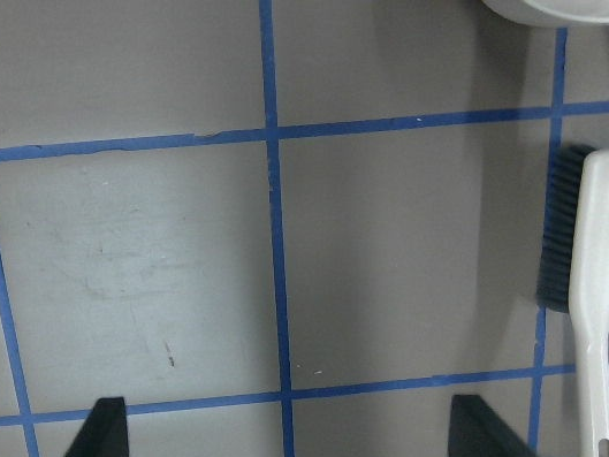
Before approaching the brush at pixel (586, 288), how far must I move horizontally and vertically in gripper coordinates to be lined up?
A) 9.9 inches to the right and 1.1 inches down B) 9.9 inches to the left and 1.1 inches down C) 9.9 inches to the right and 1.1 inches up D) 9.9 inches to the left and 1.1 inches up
A
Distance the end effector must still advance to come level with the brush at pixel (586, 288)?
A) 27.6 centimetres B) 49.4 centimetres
A
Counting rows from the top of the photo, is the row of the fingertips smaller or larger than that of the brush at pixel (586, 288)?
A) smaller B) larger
B
